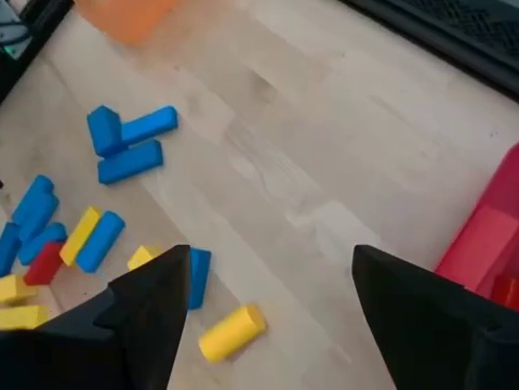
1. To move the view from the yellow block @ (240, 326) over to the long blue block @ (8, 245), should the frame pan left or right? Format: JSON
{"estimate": "left"}
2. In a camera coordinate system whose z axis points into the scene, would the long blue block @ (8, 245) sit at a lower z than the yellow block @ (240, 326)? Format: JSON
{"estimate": "no"}
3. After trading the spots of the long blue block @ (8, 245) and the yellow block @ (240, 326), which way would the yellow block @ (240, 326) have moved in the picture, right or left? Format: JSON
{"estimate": "left"}
